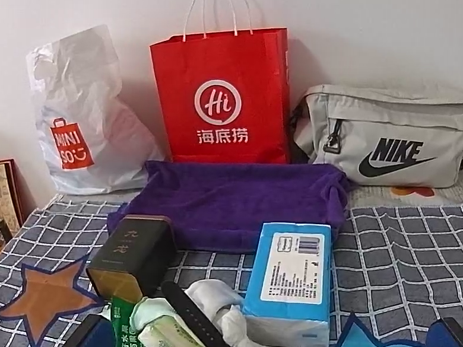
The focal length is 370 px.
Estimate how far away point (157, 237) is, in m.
0.471
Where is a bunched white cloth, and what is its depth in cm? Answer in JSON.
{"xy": [240, 320], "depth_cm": 35.0}
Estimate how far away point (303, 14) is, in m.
0.637
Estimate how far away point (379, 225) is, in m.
0.554
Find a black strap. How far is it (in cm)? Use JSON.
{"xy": [213, 344], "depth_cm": 34.6}
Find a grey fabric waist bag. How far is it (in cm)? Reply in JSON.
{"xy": [395, 145], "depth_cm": 61.3}
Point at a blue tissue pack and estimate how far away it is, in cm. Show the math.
Position in the image: (294, 282)
Edge pixels: (249, 284), (330, 287)
Size in the image = sqrt((330 - 249)**2 + (287 - 284)**2) = 81 px
True size ~ 8.8 cm
Depth = focal length * true size / size in the image = 370 * 8.8 / 81 = 40.2 cm
